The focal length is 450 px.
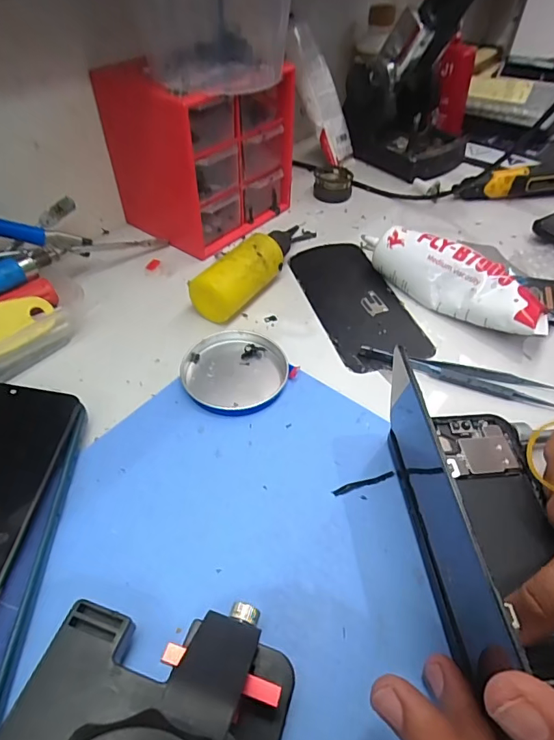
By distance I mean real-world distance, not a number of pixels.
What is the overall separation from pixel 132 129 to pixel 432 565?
0.357m

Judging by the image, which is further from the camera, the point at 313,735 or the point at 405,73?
the point at 405,73

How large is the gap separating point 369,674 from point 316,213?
1.277 ft

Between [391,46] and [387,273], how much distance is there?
11.50 inches

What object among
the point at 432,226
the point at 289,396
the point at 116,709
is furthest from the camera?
the point at 432,226

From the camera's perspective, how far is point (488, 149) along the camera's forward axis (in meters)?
0.554

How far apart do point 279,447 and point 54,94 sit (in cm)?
31.1

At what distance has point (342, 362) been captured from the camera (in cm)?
30.9

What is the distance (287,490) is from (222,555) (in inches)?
1.81

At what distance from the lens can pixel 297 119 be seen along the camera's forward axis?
58.6 centimetres

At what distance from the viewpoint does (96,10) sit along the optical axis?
316 millimetres

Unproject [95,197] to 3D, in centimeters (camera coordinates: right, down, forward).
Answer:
(-15.8, -15.0, 40.2)

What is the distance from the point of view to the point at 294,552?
8.35 inches

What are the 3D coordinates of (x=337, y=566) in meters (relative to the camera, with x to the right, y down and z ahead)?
(0.028, 0.092, 0.208)

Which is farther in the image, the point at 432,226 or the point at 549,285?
the point at 432,226

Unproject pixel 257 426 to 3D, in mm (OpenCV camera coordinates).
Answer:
(-11, 33, 261)

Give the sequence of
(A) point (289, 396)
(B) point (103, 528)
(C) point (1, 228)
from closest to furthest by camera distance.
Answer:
(B) point (103, 528) → (A) point (289, 396) → (C) point (1, 228)

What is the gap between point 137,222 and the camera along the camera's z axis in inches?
16.54

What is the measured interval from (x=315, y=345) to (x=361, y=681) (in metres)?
0.202

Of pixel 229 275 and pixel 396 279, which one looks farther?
pixel 396 279

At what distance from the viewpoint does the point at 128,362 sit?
0.309 m

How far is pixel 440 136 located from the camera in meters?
0.557

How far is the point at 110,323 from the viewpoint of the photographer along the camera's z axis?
339 mm
